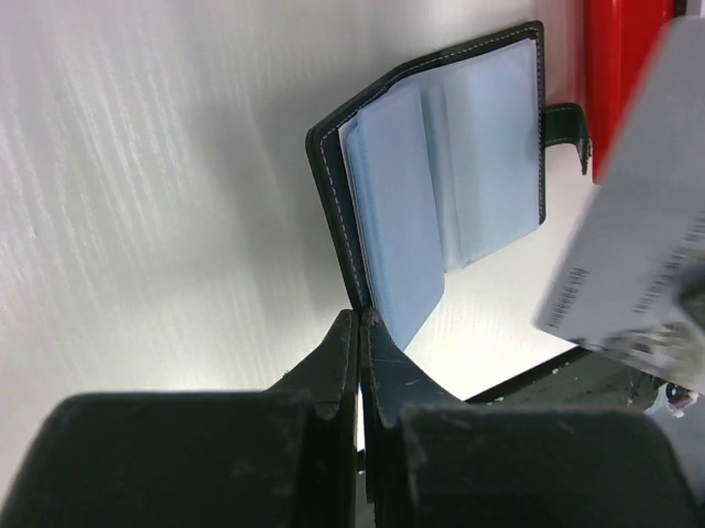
Determine the additional camera distance of the surface at (459,195) over the surface at (55,262). Tell me briefly. Estimated 0.062 m.
How much is the distance from the surface at (459,195) to the surface at (55,262)? Tell me briefly. About 0.162 m, straight-line.
Which one is closer to the lens, the surface at (245,382) or the surface at (29,206), in this image? Tell me briefly. The surface at (29,206) sits closer.
What is the depth value of the surface at (409,58)? Tell me briefly. That's 0.172 m.
